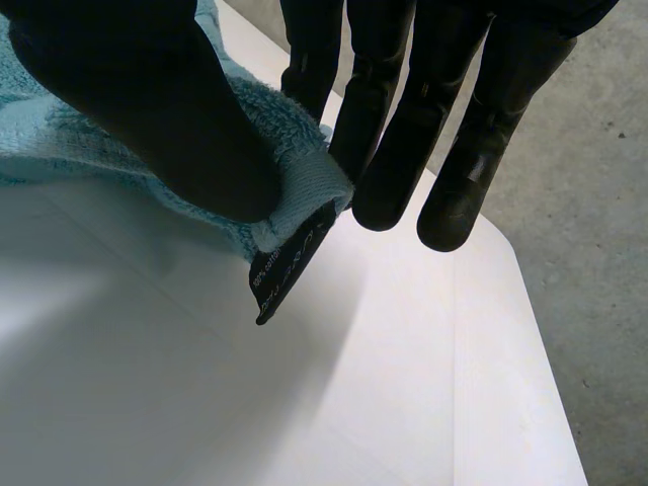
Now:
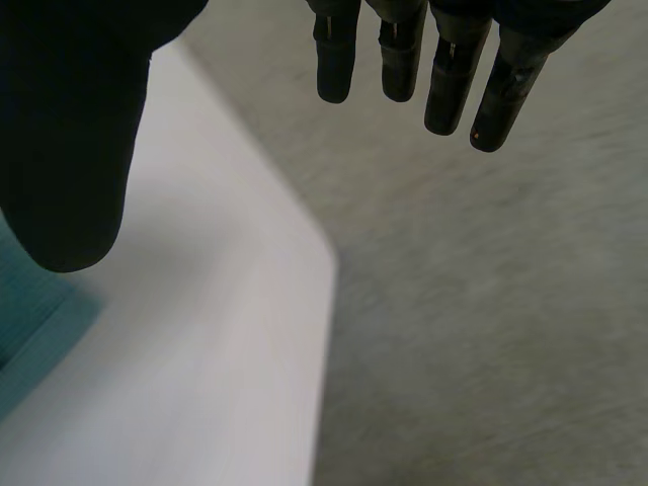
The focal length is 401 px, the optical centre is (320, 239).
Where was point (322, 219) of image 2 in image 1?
[488, 209]
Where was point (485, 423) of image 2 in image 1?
out of view
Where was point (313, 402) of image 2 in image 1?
[539, 342]
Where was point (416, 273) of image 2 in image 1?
[598, 240]
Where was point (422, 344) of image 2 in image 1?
[625, 315]
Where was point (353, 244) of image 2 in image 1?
[524, 226]
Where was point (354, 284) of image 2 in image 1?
[533, 264]
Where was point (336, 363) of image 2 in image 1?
hidden
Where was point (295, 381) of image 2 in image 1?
[519, 323]
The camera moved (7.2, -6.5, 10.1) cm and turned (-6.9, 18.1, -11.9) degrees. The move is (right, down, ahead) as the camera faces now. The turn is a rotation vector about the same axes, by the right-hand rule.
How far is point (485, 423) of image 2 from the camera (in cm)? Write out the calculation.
Same point in image 1: out of view, so can't triangulate
Depth ≈ 75.9 cm
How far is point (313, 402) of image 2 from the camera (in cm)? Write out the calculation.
Same point in image 1: (539, 342)
Lens distortion: small
With the camera's turn undone = (539, 342) rotated by (6.9, -18.1, 11.9) degrees = (375, 309)
Shift in y = 309 - 402 = -93 px
Pixels from centre = 309 - 239 = 70 px
Depth = (focal length × move down - pixels from centre × move ahead) / shift = (401 × (-6.5) - 70 × 10.1) / (-93) = (-2606.5 - 707) / (-93) = -3313.5 / (-93) = 35.6 cm
